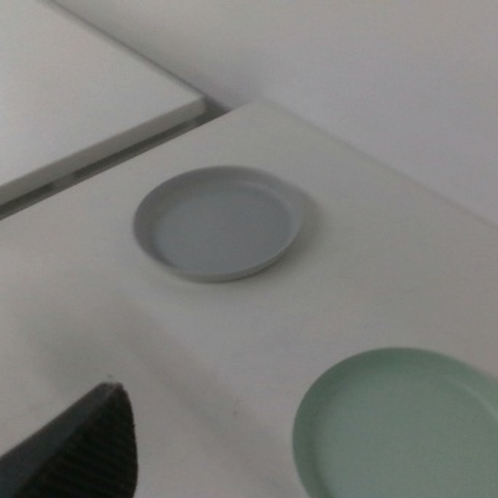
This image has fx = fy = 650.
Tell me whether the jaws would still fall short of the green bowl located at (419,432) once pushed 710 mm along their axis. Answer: No.
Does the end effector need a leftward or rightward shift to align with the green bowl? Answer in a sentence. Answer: In the photo, the green bowl is found to the right of the gripper.
